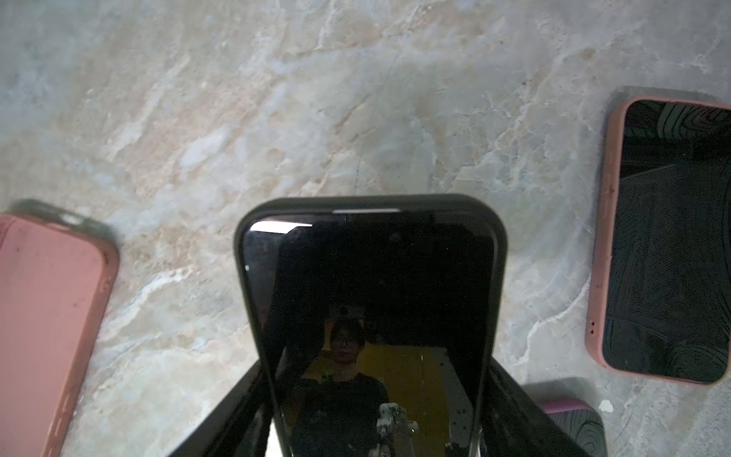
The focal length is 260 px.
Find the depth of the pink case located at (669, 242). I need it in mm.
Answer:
146 mm or so.
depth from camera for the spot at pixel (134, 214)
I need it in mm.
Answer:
That's 157 mm.
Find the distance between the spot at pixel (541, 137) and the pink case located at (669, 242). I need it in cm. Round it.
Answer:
My estimate is 9 cm.
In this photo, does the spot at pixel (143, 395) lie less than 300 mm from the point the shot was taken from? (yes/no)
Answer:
Yes
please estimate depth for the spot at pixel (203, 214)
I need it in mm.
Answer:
Somewhere near 157 mm.
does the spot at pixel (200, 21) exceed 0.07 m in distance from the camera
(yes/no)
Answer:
Yes
